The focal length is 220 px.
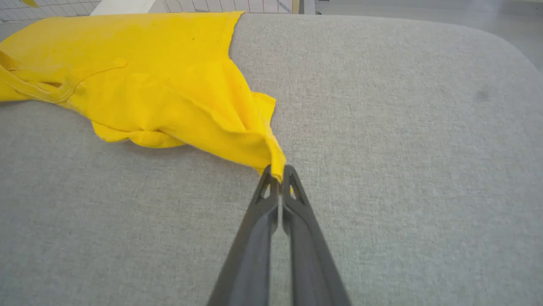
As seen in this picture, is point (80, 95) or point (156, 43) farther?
point (156, 43)

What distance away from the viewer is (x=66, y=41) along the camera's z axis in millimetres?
235

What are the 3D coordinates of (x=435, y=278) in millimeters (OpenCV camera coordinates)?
(100, 76, 128)

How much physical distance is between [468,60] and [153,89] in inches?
12.48

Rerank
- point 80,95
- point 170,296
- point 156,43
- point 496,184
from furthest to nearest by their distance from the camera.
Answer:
point 156,43, point 80,95, point 496,184, point 170,296

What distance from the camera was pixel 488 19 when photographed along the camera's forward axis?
81.1cm

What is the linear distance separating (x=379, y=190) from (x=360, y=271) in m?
0.06

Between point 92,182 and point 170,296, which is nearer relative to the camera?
point 170,296

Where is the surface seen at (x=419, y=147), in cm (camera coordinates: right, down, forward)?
(11.7, -0.4, 17.0)

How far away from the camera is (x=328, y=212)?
14.8 centimetres

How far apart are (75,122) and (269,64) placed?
0.19m

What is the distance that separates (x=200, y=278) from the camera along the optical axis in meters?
0.14

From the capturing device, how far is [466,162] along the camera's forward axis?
6.41 inches

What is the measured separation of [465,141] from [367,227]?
11.5 cm

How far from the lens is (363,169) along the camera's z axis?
161mm

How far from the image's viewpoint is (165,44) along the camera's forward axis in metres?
0.22

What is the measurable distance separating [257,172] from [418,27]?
0.893 feet

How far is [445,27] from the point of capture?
258mm

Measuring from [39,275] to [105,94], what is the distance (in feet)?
0.48

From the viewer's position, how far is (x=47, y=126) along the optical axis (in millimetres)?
196

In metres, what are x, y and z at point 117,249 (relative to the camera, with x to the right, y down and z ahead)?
(-0.105, 0.066, 0.146)

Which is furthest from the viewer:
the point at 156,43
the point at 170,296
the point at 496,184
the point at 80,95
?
the point at 156,43

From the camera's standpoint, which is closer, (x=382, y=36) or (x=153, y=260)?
(x=153, y=260)
